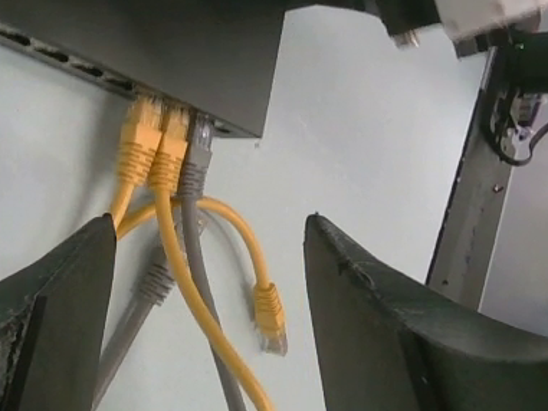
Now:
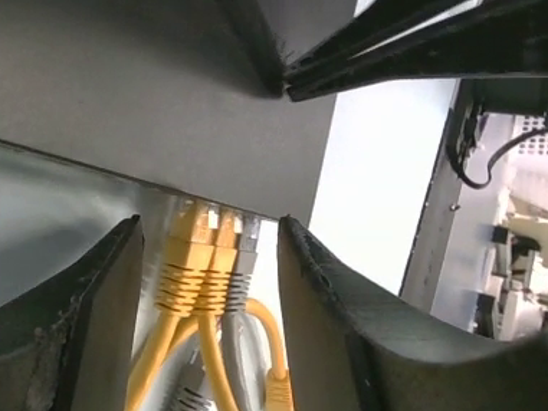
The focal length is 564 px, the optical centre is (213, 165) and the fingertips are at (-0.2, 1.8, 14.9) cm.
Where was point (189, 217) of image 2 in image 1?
[137, 105]
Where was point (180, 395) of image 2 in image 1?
[150, 269]
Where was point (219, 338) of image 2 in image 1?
[178, 219]
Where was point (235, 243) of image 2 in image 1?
[185, 136]
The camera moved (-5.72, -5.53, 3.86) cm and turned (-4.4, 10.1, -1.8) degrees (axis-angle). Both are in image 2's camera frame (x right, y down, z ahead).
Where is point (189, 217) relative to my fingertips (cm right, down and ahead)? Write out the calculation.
Match in image 1: (137, 105)
Lens distortion: small
Without the rotation = (137, 105) rotated by (4.4, -10.1, 1.8) degrees = (33, 53)
Parallax in y = 53 - 217 = -164 px
Pixels from centre = 53 - 165 = -112 px
Depth = (focal length * move down - pixels from centre * move ahead) / parallax = (564 * (-5.53) - (-112) * 3.86) / (-164) = (-3118.92 - (-432.32)) / (-164) = -2686.6 / (-164) = 16.4 cm
Right of the camera = (x - centre x) * depth / focal length = (189 - 213) * 16.4 / 564 = -0.7 cm
Down from the camera = (y - centre y) * depth / focal length = (217 - 165) * 16.4 / 564 = 1.5 cm
Offset = (right, down, depth) - fingertips = (-0.7, 1.5, 16.4) - (-0.2, 1.8, 14.9) = (-0.5, -0.3, 1.5) cm
Between the fingers? maybe
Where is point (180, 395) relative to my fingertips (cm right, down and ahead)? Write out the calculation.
Match in image 1: (150, 269)
Lens distortion: small
Without the rotation = (150, 269) rotated by (4.4, -10.1, 1.8) degrees = (45, 224)
Parallax in y = 224 - 395 = -171 px
Pixels from centre = 224 - 165 = 59 px
Depth = (focal length * move down - pixels from centre * move ahead) / parallax = (564 * (-5.53) - 59 * 3.86) / (-171) = (-3118.92 - 227.74) / (-171) = -3346.66 / (-171) = 19.6 cm
Right of the camera = (x - centre x) * depth / focal length = (180 - 213) * 19.6 / 564 = -1.1 cm
Down from the camera = (y - centre y) * depth / focal length = (395 - 165) * 19.6 / 564 = 8.0 cm
Offset = (right, down, depth) - fingertips = (-1.1, 8.0, 19.6) - (-0.2, 1.8, 14.9) = (-0.9, 6.2, 4.7) cm
Between the fingers? no
